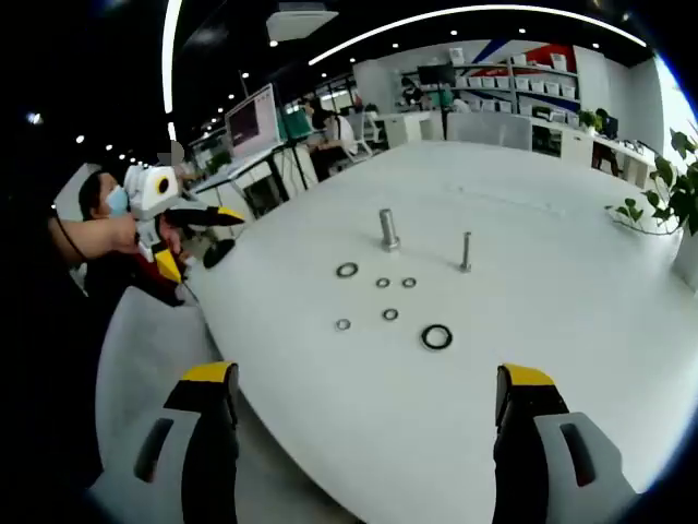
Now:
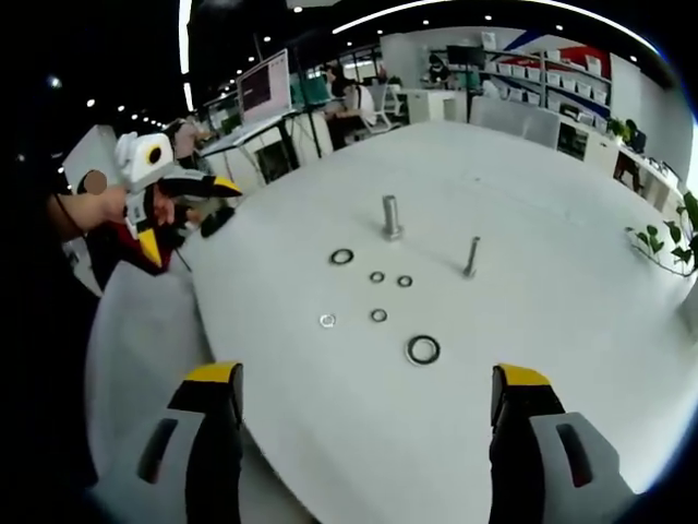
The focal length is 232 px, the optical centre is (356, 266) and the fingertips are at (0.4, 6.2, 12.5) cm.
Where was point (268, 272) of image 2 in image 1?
[277, 290]
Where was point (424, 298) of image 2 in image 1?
[430, 294]
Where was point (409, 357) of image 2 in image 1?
[424, 344]
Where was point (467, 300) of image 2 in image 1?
[467, 292]
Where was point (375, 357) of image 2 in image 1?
[391, 350]
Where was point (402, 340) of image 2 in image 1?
[416, 331]
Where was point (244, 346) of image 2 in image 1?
[259, 357]
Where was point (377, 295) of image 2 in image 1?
[385, 297]
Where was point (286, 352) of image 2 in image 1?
[303, 357]
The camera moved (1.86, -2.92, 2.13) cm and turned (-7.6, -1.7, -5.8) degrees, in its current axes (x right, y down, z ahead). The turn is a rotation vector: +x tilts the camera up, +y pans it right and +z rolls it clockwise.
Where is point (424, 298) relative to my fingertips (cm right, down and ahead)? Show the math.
Match in image 1: (430, 294)
Lens distortion: small
Without the rotation = (430, 294) rotated by (7.6, 1.7, 5.8) degrees = (435, 271)
Parallax in y = 271 - 298 = -27 px
Pixels from centre = 271 - 266 = 5 px
Depth = (focal length × move down - pixels from centre × move ahead) / parallax = (232 × (-2.92) - 5 × 2.13) / (-27) = (-677.44 - 10.65) / (-27) = -688.09 / (-27) = 25.5 cm
Right of the camera ≈ 7.7 cm
Down from the camera ≈ 3.6 cm
Offset = (right, down, depth) - fingertips = (7.7, 3.6, 25.5) - (0.4, 6.2, 12.5) = (7.3, -2.6, 13.0) cm
Between the fingers? no
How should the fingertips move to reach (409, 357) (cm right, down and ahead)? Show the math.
Match in image 1: (424, 344)
Lens distortion: small
Without the rotation = (424, 344) rotated by (7.6, 1.7, 5.8) degrees = (422, 318)
Parallax in y = 318 - 357 = -39 px
Pixels from centre = 318 - 266 = 52 px
Depth = (focal length × move down - pixels from centre × move ahead) / parallax = (232 × (-2.92) - 52 × 2.13) / (-39) = (-677.44 - 110.76) / (-39) = -788.2 / (-39) = 20.2 cm
Right of the camera ≈ 5.0 cm
Down from the camera ≈ 8.5 cm
Offset = (right, down, depth) - fingertips = (5.0, 8.5, 20.2) - (0.4, 6.2, 12.5) = (4.6, 2.3, 7.7) cm
Between the fingers? no
